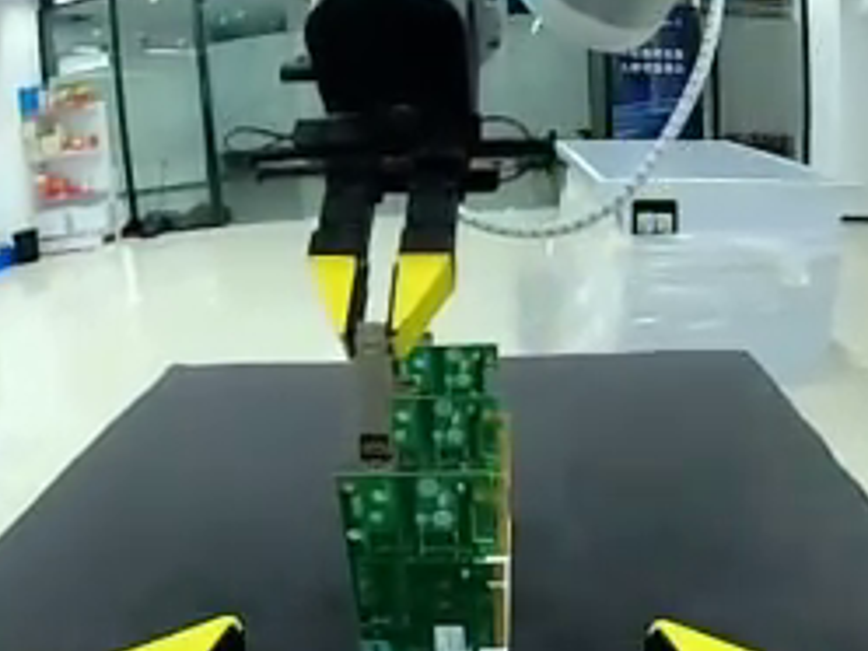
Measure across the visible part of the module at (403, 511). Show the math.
Actual span ≈ 6.9 cm
Edges: (341, 511), (505, 511)
Apparent span = 505 − 341 = 164 px
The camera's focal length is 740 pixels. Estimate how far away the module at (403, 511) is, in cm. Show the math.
Distance = focal length × actual span / apparent span = 740 × 6.9 / 164 = 31.1 cm
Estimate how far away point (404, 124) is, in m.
0.320
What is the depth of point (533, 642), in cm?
40.5
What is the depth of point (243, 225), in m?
5.604
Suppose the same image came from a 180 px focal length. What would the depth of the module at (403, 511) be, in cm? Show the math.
Distance = focal length × actual span / apparent span = 180 × 6.9 / 164 = 7.6 cm
